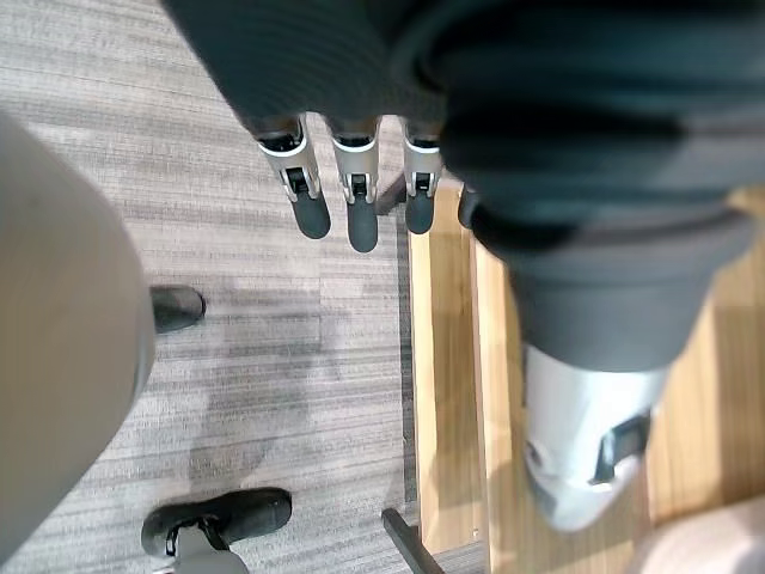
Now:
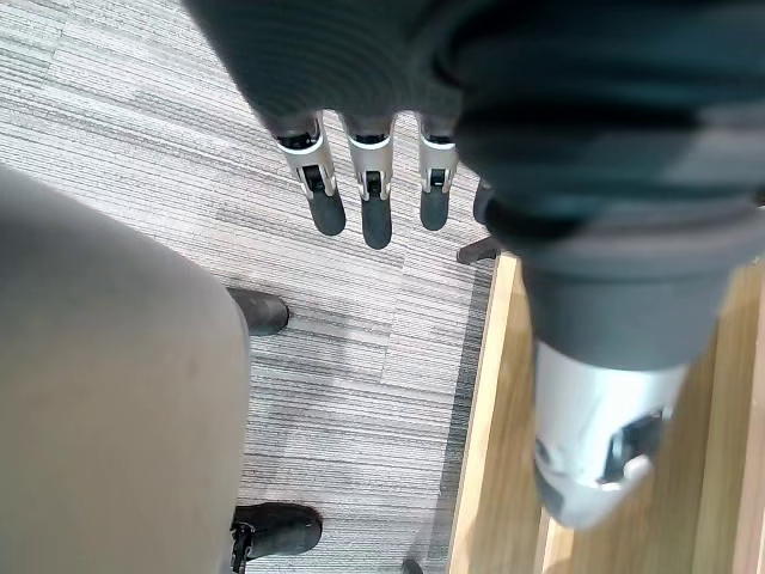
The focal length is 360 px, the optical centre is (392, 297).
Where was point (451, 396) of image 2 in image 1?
[396, 347]
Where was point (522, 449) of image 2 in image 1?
[468, 375]
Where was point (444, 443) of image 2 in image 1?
[398, 393]
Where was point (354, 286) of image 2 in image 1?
[270, 258]
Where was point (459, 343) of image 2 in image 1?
[394, 295]
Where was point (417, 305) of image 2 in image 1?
[343, 266]
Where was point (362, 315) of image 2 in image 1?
[285, 286]
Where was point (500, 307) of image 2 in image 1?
[421, 253]
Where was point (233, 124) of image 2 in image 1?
[89, 107]
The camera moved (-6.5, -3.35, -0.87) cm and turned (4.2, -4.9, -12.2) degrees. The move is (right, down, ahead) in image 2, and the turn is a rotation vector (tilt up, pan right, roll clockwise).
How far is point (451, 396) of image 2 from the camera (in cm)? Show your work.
Match in image 1: (396, 347)
Lens distortion: small
Without the rotation = (396, 347) rotated by (-4.2, 4.9, 12.2) degrees = (413, 377)
Parallax in x = 413 - 451 = -38 px
Pixels from centre = 413 - 392 = 21 px
Depth = (focal length * move right - pixels from centre * move ahead) / parallax = (360 * (-6.5) - 21 * (-0.87)) / (-38) = (-2340 - (-18.27)) / (-38) = -2321.73 / (-38) = 61.1 cm
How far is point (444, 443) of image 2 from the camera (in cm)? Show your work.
Match in image 1: (398, 393)
Lens distortion: small
Without the rotation = (398, 393) rotated by (-4.2, 4.9, 12.2) degrees = (405, 424)
Parallax in x = 405 - 444 = -39 px
Pixels from centre = 405 - 392 = 13 px
Depth = (focal length * move right - pixels from centre * move ahead) / parallax = (360 * (-6.5) - 13 * (-0.87)) / (-39) = (-2340 - (-11.31)) / (-39) = -2328.69 / (-39) = 59.7 cm
